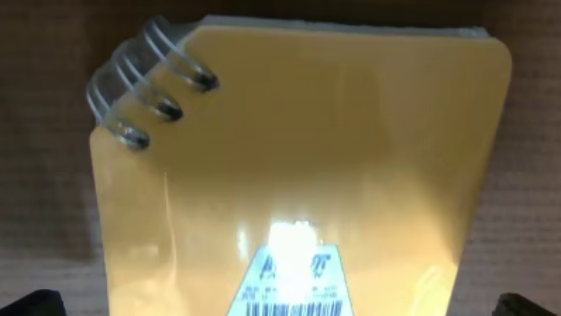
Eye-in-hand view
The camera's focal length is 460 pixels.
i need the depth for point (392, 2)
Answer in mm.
Roughly 92 mm from the viewpoint.

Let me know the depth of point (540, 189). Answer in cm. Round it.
Its depth is about 11 cm.

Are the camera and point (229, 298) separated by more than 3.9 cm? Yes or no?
yes

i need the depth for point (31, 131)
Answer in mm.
Depth: 96 mm.

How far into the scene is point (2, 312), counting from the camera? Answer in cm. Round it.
Somewhere near 8 cm.

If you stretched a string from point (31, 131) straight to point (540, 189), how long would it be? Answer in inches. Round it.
Estimated: 5 in.

